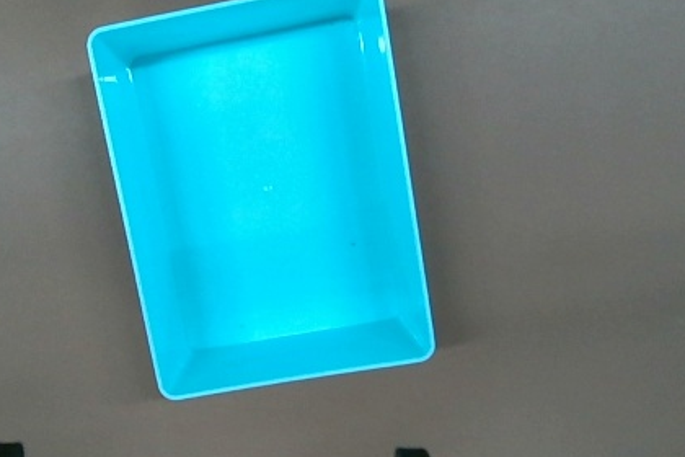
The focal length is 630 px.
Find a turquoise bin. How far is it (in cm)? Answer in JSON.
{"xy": [261, 190], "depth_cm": 60.8}
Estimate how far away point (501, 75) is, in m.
0.589
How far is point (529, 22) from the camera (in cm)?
58.1
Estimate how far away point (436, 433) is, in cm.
63.9
